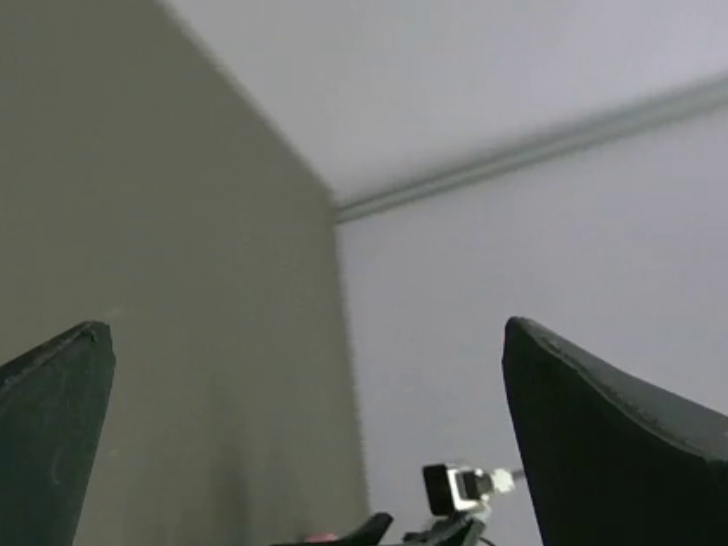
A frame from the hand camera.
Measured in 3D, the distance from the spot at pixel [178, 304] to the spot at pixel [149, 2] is 0.344m.
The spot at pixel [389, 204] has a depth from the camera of 1.101m.
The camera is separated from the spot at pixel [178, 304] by 0.628m.
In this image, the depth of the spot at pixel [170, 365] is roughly 0.587m.
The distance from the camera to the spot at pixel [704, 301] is 0.879m.
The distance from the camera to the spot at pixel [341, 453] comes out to 0.893m.
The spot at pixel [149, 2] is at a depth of 0.712m.
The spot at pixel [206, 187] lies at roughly 0.752m from the camera.
